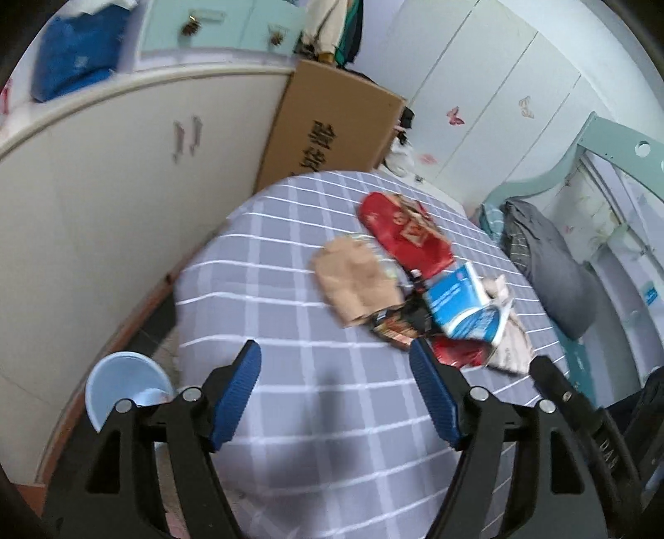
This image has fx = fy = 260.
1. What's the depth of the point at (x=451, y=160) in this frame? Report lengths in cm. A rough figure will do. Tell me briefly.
From the lens, the point at (x=451, y=160) is about 142 centimeters away.
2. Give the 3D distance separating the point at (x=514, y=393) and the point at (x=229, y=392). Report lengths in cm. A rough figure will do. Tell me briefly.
From the point at (x=514, y=393) to the point at (x=229, y=392) it is 31 centimeters.
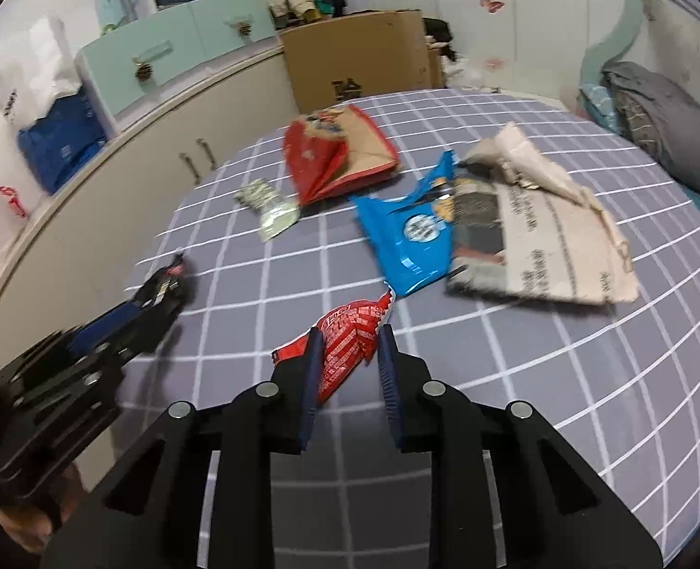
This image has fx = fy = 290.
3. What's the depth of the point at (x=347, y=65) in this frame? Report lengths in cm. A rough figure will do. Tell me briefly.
From the lens, the point at (x=347, y=65) is about 76 centimeters away.
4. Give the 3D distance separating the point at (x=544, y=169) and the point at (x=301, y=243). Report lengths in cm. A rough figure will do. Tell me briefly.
From the point at (x=544, y=169) to the point at (x=301, y=243) it is 17 centimeters.
